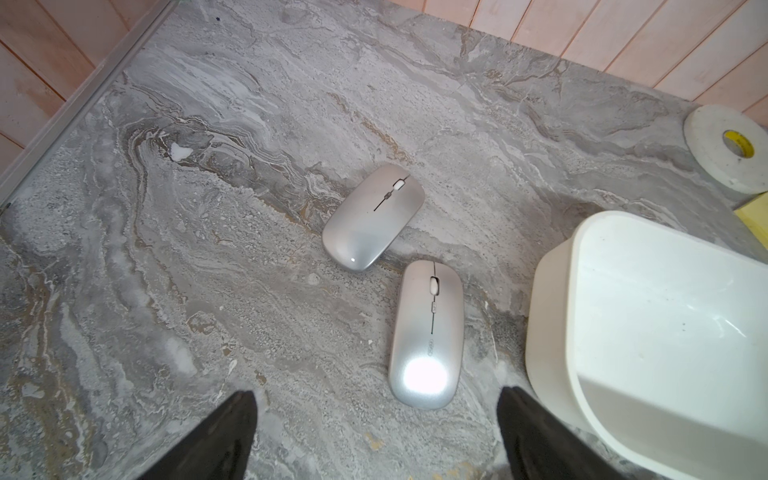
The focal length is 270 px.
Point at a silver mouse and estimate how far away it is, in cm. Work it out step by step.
Location: (428, 342)
Opposite edges: (394, 330), (463, 339)
Size in the image = √((463 − 394)² + (339 − 330)²) = 70 px
Real size ≈ 5.4 cm
Depth = focal length × real size ÷ size in the image = 270 × 5.4 ÷ 70 = 20.8 cm
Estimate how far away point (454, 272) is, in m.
0.237
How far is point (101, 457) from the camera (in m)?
0.180
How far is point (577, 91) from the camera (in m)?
0.351
